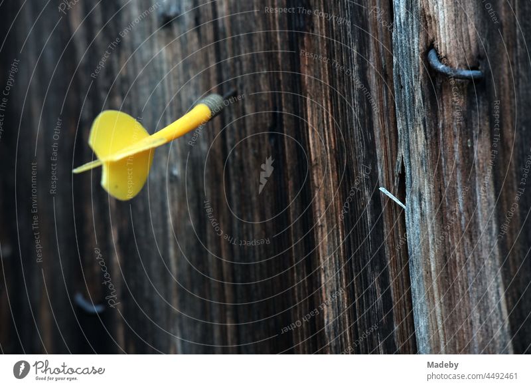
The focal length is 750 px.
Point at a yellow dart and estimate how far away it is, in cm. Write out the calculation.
Location: (137, 145)
Edges: (74, 172), (222, 98)
Size in pixels = √((222 − 74)² + (172 − 98)²) = 165 px
Real size ≈ 8.5 cm
Distance = focal length × real size / size in pixels = 750 × 8.5 / 165 = 38.6 cm
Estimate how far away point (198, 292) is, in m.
0.42
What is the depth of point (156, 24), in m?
0.41
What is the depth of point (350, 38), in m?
0.40
